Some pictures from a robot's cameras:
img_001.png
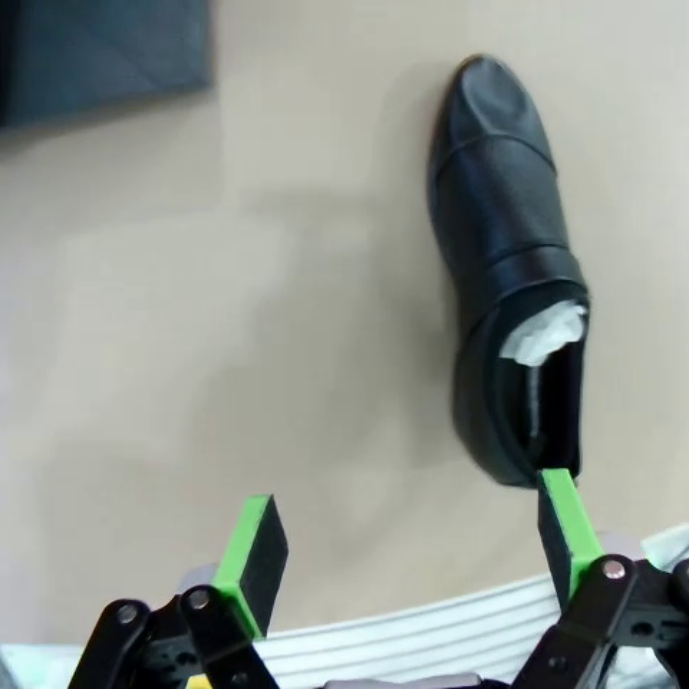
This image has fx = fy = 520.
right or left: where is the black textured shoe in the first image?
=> right
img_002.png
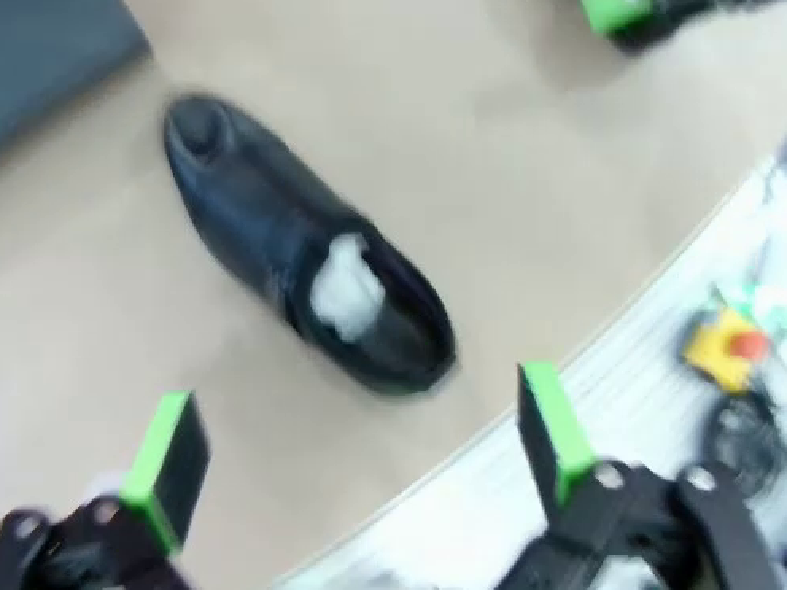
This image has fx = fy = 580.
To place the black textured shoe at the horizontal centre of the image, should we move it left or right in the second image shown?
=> right
